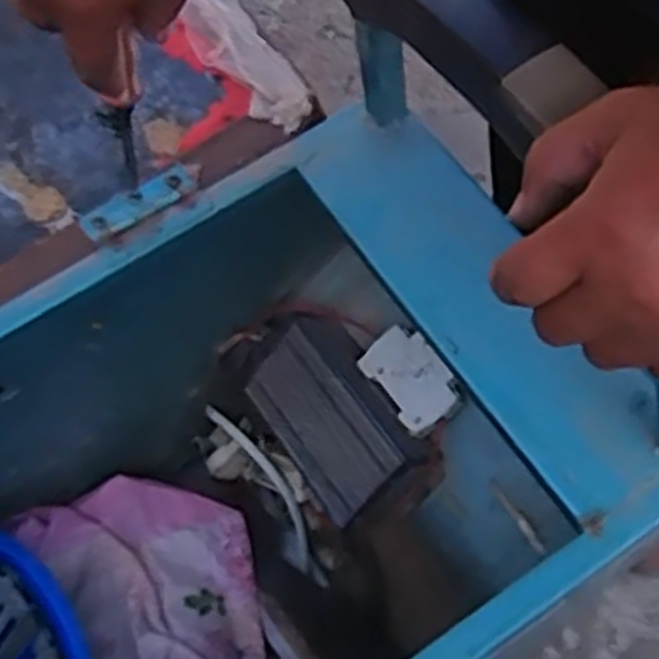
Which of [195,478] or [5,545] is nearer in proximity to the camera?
[5,545]

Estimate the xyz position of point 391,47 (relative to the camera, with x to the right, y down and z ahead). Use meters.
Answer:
(0.037, -0.163, 0.541)

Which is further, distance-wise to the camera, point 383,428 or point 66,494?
point 66,494

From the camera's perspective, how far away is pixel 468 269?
547 millimetres

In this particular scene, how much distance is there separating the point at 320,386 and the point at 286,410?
38mm

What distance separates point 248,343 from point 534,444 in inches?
11.80

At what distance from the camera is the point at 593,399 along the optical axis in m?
0.49

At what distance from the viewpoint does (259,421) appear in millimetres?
792

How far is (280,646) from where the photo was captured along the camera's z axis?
0.70m

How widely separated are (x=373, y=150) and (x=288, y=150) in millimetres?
54

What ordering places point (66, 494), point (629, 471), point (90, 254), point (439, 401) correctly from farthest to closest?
point (66, 494) > point (439, 401) > point (90, 254) > point (629, 471)

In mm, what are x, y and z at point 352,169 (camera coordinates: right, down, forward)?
(15, -101, 588)

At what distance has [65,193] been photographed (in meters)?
0.60

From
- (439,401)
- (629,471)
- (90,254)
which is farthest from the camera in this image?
(439,401)

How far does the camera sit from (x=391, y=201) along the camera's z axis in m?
0.58

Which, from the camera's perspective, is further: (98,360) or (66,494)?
(66,494)

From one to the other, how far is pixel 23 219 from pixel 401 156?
23.8cm

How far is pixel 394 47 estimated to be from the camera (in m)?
0.54

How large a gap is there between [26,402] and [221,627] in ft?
0.73

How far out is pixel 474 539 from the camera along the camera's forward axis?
0.66m

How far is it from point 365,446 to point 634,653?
1.708 ft

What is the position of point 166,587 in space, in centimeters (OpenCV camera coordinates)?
(-12.4, 19.7, 70.7)

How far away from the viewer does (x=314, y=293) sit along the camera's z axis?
733 mm
